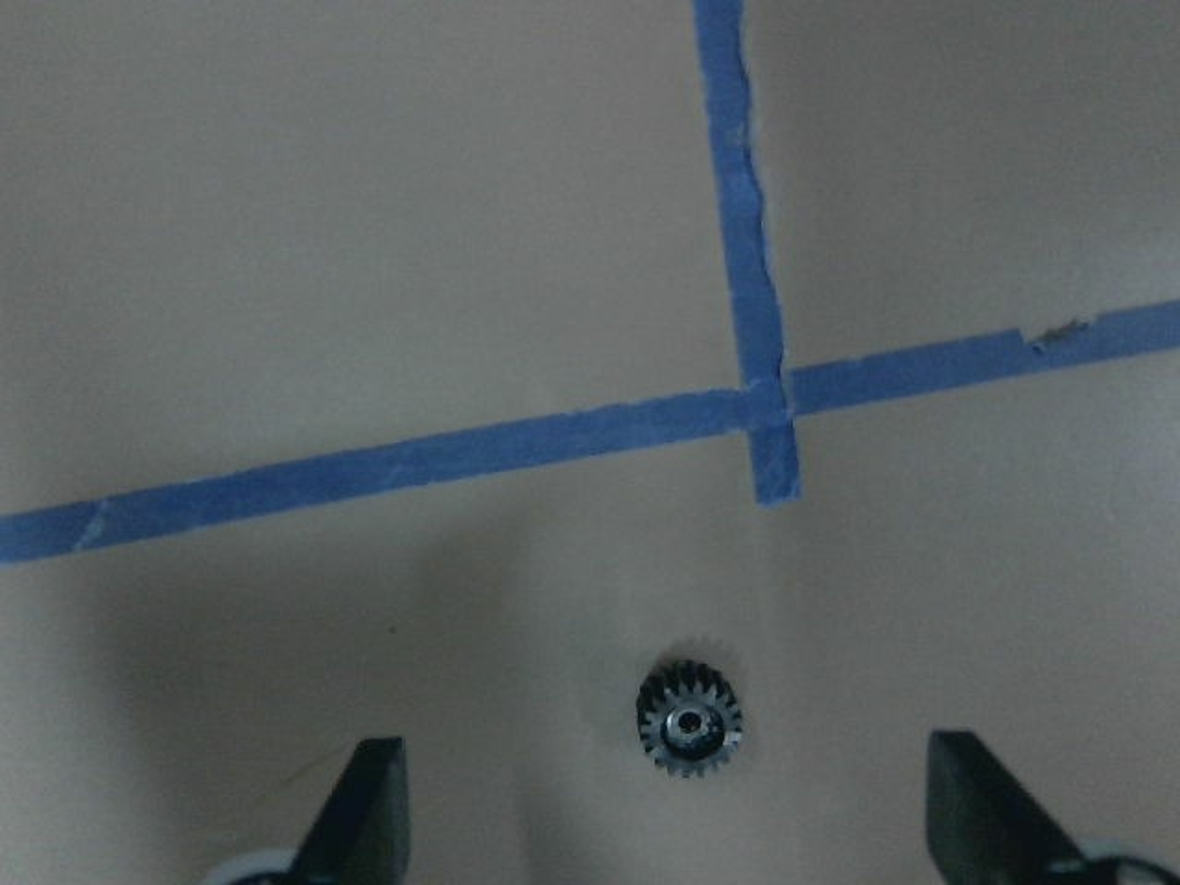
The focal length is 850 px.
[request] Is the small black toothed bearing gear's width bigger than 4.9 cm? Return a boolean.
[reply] false
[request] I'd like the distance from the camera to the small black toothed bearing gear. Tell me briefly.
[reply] Approximately 18.1 cm.
